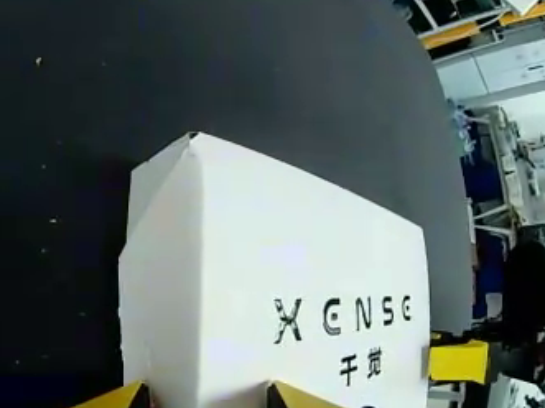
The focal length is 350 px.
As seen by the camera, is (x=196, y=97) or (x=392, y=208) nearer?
(x=196, y=97)

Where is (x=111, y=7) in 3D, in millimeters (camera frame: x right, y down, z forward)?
(-71, -99, 136)

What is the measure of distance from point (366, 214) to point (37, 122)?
0.483 feet

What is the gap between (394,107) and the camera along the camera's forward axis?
1.260ft

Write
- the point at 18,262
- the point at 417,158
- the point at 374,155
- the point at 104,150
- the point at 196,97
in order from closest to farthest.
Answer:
the point at 18,262
the point at 104,150
the point at 196,97
the point at 374,155
the point at 417,158

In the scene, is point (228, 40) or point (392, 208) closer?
point (228, 40)

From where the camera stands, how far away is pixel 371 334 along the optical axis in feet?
0.50

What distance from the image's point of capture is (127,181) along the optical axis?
12.6cm

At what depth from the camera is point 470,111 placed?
13.455ft

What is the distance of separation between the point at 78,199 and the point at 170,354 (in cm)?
6.4

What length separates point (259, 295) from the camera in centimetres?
10.8

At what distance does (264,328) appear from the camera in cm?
10.7

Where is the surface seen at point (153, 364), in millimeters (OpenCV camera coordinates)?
(-36, 50, 96)

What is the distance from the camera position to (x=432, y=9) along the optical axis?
2.93 m

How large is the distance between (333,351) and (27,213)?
126mm

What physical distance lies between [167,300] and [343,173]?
0.18 metres

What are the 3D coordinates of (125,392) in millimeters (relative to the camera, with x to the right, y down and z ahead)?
(-41, 54, 83)

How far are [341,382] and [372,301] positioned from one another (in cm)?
4.2

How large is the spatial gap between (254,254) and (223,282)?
0.01 m

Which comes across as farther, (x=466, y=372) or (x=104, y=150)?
(x=466, y=372)

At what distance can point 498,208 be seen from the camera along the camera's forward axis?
370.5 cm

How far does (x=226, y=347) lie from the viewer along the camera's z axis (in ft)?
0.31

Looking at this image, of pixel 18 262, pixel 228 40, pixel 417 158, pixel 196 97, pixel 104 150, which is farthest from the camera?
pixel 417 158
